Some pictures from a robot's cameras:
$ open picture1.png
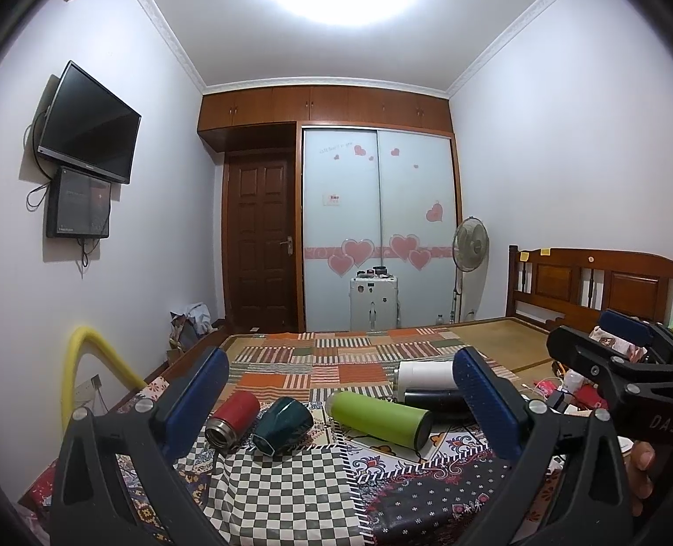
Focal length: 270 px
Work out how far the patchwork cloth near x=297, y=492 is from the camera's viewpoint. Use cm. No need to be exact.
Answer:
~25 centimetres.
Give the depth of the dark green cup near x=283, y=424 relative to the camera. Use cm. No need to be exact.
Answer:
~34 centimetres.
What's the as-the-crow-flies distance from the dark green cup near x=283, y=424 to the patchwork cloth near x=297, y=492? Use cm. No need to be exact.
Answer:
~11 centimetres.
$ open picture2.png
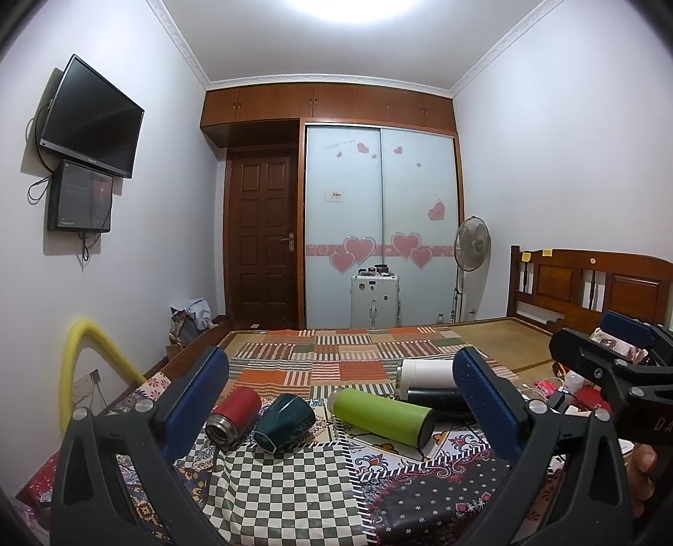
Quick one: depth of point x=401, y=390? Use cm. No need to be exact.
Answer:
~46 centimetres.
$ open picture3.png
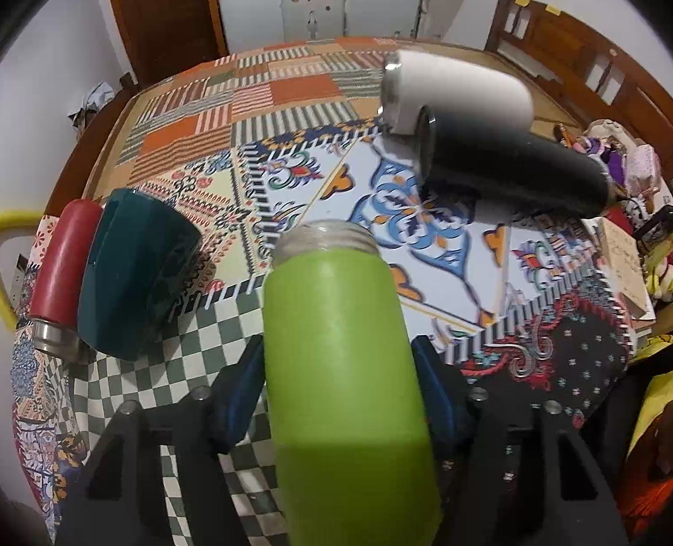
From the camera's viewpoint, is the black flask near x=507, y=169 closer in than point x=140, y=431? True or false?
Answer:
False.
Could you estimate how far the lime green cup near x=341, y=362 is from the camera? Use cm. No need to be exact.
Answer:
~8 centimetres.
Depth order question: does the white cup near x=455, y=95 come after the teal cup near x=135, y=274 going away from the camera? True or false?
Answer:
True.
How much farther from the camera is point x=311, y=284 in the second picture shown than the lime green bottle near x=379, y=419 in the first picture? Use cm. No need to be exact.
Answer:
201 centimetres.
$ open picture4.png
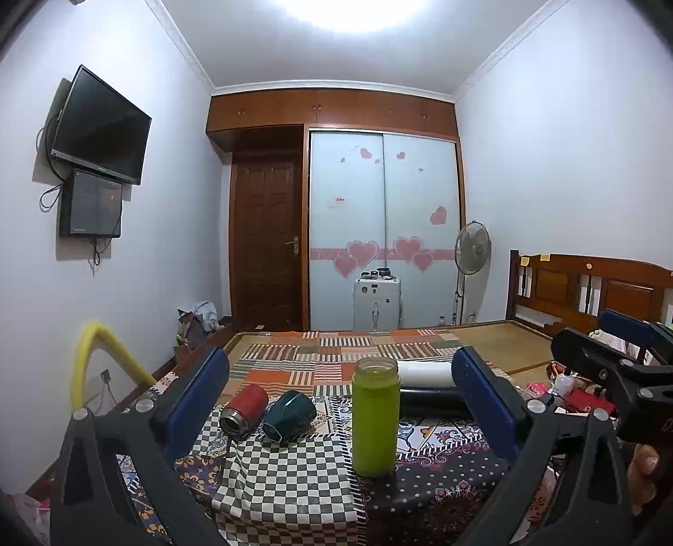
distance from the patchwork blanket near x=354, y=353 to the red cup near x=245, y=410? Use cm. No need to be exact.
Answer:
~93 centimetres.
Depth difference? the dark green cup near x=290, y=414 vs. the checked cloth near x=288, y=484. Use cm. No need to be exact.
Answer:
~11 centimetres.
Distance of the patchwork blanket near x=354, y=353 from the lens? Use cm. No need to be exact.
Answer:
~129 centimetres.
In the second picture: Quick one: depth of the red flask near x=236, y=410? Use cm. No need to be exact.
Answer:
~37 centimetres.
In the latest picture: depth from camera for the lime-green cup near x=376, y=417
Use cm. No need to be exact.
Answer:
~29 centimetres.
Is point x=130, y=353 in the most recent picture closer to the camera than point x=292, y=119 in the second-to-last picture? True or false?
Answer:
False.
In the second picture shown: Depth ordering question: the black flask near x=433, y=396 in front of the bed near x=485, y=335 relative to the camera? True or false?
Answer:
True.
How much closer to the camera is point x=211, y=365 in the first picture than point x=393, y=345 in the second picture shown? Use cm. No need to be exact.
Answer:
120 centimetres.
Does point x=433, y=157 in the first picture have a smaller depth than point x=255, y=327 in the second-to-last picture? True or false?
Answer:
False.
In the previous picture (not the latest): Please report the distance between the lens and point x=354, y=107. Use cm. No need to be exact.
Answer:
~56 centimetres.
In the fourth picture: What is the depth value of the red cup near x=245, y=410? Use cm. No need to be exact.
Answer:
~41 centimetres.
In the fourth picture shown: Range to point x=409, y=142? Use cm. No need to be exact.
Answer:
~232 centimetres.
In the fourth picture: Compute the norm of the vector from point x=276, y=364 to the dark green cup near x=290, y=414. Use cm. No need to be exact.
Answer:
~79 centimetres.
